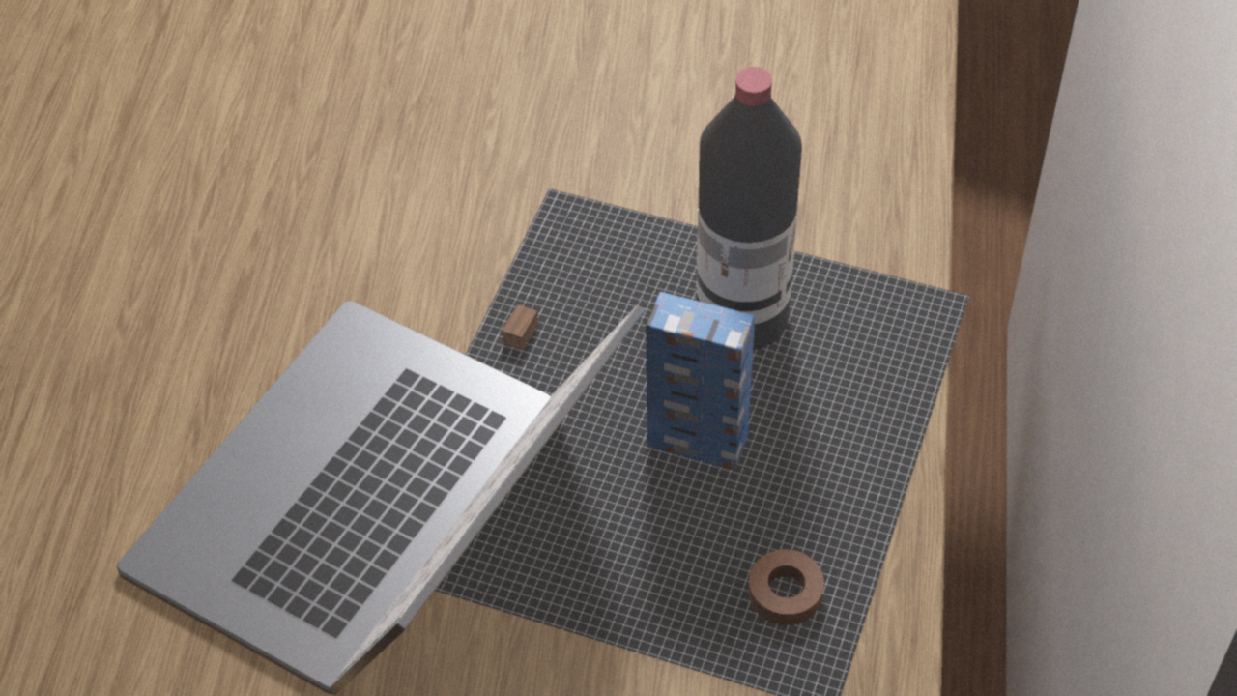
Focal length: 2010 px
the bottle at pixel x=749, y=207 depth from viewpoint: 5.6 feet
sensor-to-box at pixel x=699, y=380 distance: 5.6 feet
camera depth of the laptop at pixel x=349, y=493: 5.8 feet
